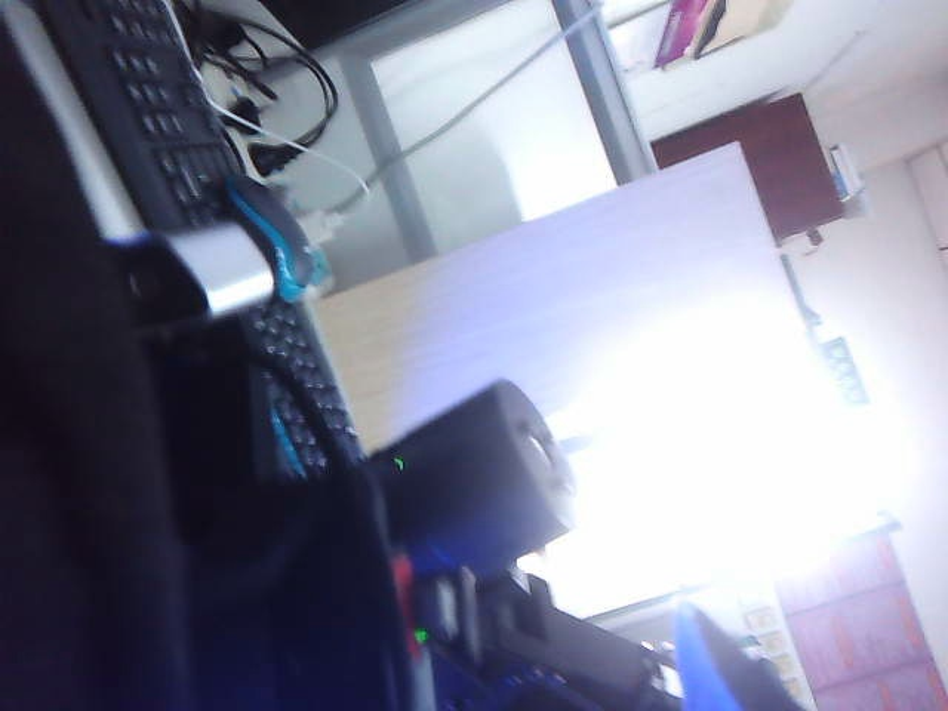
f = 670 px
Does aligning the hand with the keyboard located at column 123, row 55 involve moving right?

Nope.

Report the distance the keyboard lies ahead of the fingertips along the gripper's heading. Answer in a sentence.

The approach depth from the fingertips to the keyboard is about 38.4 centimetres.

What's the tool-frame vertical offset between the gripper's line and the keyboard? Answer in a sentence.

To bring the jaws onto the keyboard vertically in the wrist view, the gripper should travel 4.1 centimetres up.

